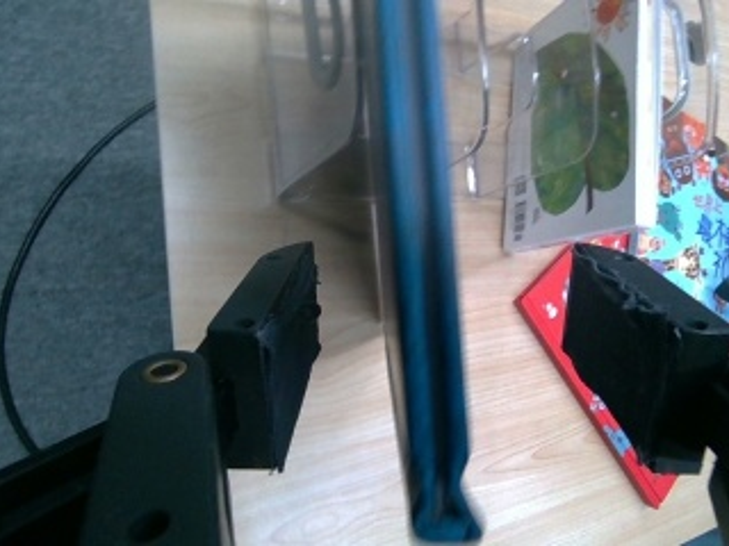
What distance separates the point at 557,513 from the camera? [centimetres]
40.4 centimetres
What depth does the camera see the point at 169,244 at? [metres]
0.304 metres
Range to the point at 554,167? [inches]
13.5 inches
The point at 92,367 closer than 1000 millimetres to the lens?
yep
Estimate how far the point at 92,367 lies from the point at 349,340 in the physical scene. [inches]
26.9 inches
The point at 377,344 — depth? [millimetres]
350 millimetres
